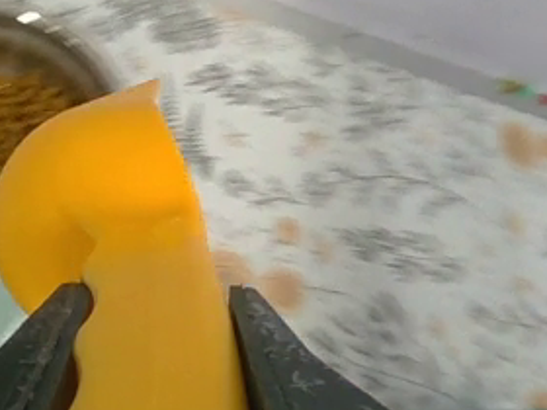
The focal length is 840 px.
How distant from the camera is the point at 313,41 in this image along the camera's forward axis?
1.920 feet

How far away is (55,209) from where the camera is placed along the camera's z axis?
15.9cm

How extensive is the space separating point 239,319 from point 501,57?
0.59 m

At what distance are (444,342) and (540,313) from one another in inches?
3.89

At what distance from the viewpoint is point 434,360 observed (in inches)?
22.10

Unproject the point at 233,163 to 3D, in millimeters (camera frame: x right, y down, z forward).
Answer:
(-26, -26, 518)

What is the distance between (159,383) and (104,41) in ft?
1.37

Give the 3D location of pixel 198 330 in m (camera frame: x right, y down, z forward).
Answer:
(-0.011, 0.017, 0.114)

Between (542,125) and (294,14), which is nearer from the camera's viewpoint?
(294,14)

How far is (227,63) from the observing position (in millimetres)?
537

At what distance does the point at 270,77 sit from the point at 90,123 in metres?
0.39

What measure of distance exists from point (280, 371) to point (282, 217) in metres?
0.42

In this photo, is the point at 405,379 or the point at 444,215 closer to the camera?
the point at 405,379

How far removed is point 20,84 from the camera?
42.5 centimetres

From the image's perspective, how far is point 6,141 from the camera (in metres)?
0.41

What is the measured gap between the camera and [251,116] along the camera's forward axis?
536 mm

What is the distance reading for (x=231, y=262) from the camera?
1.628ft

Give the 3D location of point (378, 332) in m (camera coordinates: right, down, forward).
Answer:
(0.064, 0.081, 0.543)

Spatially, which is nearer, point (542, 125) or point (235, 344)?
point (235, 344)

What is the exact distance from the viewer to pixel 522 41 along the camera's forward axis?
2.125 feet

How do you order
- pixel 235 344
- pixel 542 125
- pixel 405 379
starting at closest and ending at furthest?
1. pixel 235 344
2. pixel 405 379
3. pixel 542 125

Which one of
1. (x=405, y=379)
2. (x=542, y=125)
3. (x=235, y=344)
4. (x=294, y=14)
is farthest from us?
(x=542, y=125)

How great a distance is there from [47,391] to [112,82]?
0.34 meters
